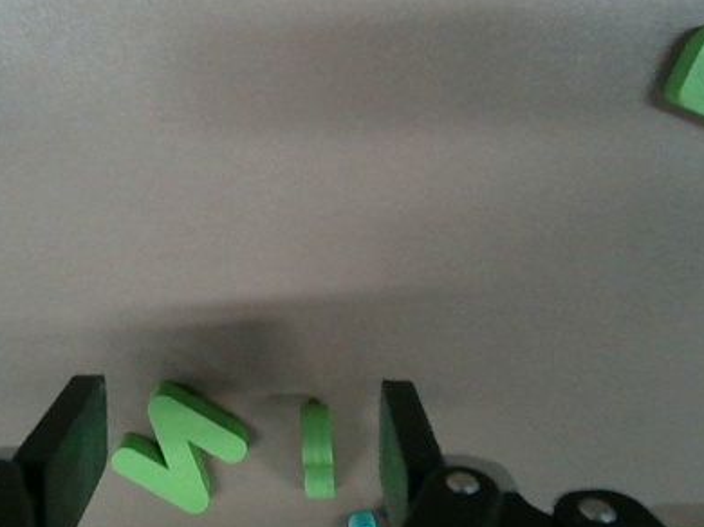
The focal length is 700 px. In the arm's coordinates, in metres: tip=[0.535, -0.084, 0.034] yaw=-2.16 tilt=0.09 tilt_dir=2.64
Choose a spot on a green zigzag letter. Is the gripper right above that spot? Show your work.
Green zigzag letter: pixel (181, 444)
Spot straight below the gripper: (248, 358)
Gap right in the image ~ -0.020 m
Gap up in the image ~ -0.023 m
Image right, in the arm's axes = (cos(yaw), sin(yaw)) = (cos(-2.16), sin(-2.16)) = (-0.556, -0.831)
Image up, in the arm's axes = (-sin(yaw), cos(yaw)) = (0.831, -0.556)
Move = gap right * image right + gap up * image up = -0.020 * (-0.556, -0.831) + (-0.023) * (0.831, -0.556) = (-0.008, 0.029) m
Target = tip + move = (0.535, -0.084) + (-0.008, 0.029) = (0.527, -0.055) m
Length of the move = sqrt((-0.008)**2 + 0.029**2) = 0.030 m
Lined up (within 0.02 m)? 0.030 >= 0.02, so no
